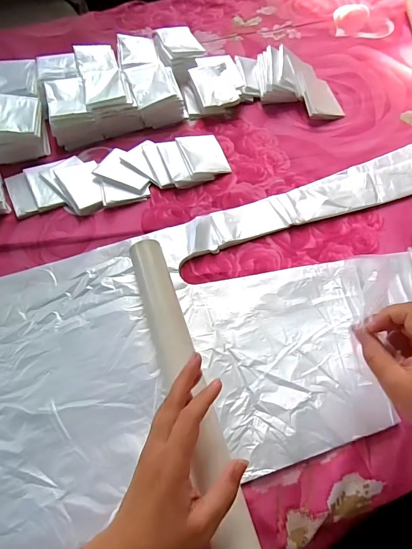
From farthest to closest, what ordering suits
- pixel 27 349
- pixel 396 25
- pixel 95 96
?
pixel 396 25 > pixel 95 96 > pixel 27 349

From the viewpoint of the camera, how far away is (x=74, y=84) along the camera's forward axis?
21.26 inches

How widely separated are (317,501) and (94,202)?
43.6 centimetres

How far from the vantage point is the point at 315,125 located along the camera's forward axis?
0.553 m

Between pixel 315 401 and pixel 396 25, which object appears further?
pixel 396 25

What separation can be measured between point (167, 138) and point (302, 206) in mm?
238

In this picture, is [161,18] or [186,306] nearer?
[186,306]

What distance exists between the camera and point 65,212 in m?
0.483

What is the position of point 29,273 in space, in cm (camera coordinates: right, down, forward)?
(-22.1, -0.2, 43.1)

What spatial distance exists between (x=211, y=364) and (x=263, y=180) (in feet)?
0.907

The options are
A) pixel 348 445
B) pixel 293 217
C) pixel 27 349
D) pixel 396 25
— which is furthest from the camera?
pixel 396 25

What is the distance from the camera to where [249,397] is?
359 mm

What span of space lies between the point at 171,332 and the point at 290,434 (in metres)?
0.156

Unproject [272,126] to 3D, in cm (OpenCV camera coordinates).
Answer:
(10.6, -24.0, 55.5)

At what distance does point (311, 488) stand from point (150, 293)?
25.2 cm

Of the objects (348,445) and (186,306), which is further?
(186,306)

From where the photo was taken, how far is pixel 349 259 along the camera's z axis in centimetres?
42.4

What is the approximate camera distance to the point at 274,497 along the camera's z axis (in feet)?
1.062

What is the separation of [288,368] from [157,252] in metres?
0.201

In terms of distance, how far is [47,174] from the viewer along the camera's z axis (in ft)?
1.643

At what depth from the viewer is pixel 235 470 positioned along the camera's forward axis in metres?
0.251

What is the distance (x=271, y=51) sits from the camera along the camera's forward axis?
0.559m

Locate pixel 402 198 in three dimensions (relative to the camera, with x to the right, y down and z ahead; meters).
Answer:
(0.272, -0.105, 0.477)
